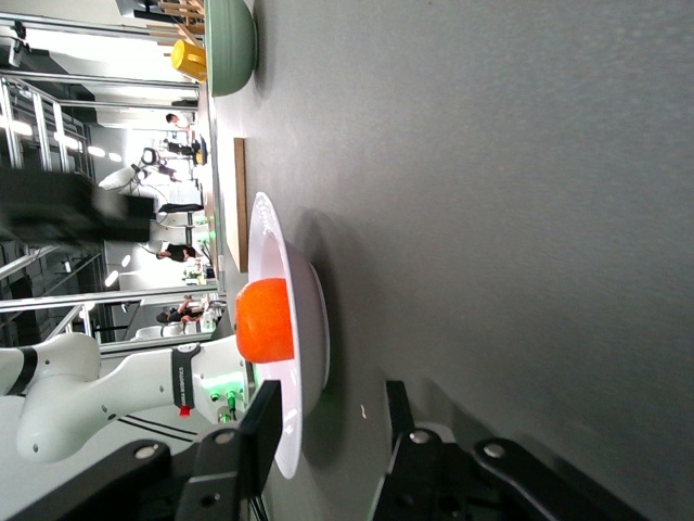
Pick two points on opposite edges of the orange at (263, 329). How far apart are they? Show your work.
Real span ≈ 6.1 cm
Opposite edges: (259, 280), (266, 361)
Apparent span = √((266 - 259)² + (361 - 280)²) = 81 px
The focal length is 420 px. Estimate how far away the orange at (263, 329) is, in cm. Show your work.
Depth = focal length × real span / apparent span = 420 × 6.1 / 81 = 31.6 cm
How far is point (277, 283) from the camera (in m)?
0.316
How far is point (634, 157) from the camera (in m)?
0.085
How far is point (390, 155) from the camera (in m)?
0.189
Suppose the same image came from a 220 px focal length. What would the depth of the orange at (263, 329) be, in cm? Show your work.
Depth = focal length × real span / apparent span = 220 × 6.1 / 81 = 16.6 cm
